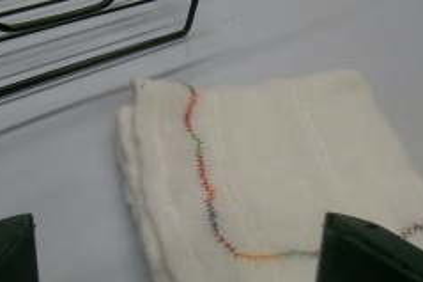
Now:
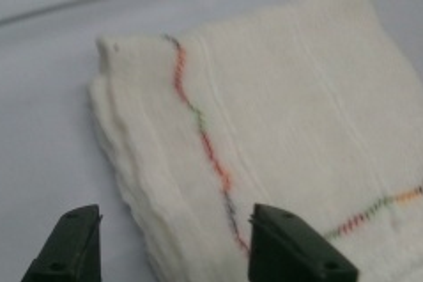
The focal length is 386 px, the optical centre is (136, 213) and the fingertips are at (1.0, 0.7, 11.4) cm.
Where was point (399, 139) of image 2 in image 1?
[380, 196]
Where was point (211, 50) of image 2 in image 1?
[220, 98]
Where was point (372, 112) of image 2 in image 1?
[355, 172]
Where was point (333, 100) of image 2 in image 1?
[320, 154]
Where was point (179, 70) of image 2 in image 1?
[190, 107]
